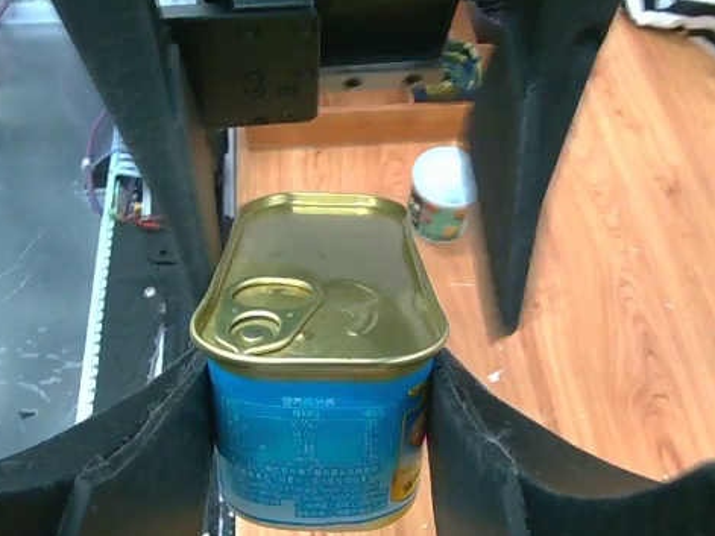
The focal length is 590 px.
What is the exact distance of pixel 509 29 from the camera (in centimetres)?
15.0

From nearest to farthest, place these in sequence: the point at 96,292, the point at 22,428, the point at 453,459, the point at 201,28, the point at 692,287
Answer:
1. the point at 453,459
2. the point at 201,28
3. the point at 22,428
4. the point at 96,292
5. the point at 692,287

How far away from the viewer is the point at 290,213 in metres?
0.178

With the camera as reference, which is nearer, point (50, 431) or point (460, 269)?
point (50, 431)

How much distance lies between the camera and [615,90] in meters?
0.704

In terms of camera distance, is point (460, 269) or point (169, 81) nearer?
point (169, 81)

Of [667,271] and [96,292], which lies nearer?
[96,292]

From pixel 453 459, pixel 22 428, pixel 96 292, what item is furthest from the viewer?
pixel 96 292

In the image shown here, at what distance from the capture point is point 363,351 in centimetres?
11.9

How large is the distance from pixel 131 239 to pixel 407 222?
1.483 feet

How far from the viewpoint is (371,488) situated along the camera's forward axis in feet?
0.423

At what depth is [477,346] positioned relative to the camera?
1.745 ft

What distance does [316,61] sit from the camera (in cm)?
16.9

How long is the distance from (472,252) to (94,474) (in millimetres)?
532

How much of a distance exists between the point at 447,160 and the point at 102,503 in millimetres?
505

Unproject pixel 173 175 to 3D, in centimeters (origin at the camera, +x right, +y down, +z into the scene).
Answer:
(-4.4, -2.2, 14.2)

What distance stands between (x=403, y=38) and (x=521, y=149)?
6.0 cm

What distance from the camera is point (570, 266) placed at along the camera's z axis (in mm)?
580

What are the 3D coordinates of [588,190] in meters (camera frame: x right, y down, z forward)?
(0.244, -0.082, 0.628)

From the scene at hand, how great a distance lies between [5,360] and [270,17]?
47.1 centimetres

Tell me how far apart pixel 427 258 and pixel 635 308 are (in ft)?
0.662

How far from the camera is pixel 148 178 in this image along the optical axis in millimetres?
142

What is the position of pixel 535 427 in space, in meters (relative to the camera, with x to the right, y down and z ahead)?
(0.028, 0.026, 0.094)
